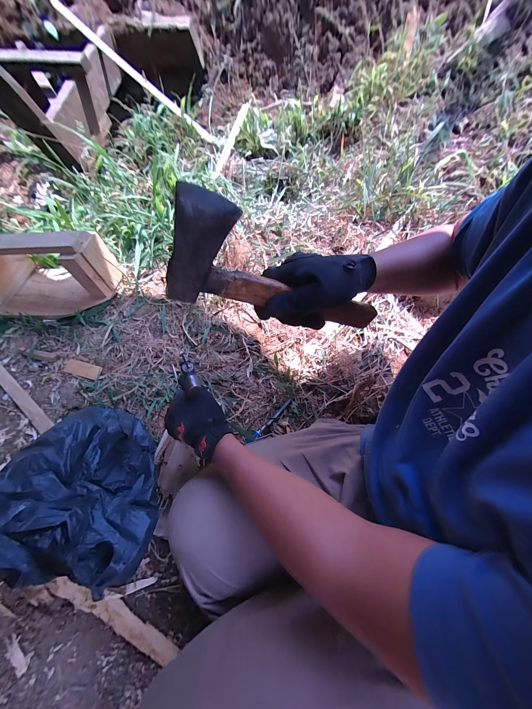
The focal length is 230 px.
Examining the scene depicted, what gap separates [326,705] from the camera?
215 mm

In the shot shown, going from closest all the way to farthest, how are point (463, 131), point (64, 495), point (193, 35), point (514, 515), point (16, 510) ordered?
point (514, 515)
point (16, 510)
point (64, 495)
point (463, 131)
point (193, 35)

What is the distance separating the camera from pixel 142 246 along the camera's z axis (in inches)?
27.51

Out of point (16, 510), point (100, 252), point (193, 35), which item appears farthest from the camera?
point (193, 35)

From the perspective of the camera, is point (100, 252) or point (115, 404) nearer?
point (115, 404)

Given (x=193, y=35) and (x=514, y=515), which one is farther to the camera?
(x=193, y=35)

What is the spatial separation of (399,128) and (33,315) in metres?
1.297

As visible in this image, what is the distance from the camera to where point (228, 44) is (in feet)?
3.311

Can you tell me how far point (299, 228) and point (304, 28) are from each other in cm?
94.7

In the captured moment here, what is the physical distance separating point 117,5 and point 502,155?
1713 millimetres

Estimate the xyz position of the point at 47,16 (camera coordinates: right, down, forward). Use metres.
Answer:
(-0.950, -1.468, 1.016)

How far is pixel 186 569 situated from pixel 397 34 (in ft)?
5.220

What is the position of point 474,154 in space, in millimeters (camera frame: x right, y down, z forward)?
(628, -601, 704)

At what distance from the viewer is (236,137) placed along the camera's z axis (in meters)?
0.884

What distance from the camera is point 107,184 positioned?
840 millimetres

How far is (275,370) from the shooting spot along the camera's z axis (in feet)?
1.977

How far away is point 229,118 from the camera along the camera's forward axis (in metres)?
0.985

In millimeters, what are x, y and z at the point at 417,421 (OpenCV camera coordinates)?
(177, 78, 273)

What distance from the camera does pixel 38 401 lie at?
0.560 m

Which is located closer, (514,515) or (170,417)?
(514,515)

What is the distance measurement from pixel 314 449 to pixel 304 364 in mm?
244

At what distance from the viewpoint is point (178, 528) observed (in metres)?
0.358

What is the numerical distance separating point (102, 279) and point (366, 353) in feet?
2.438
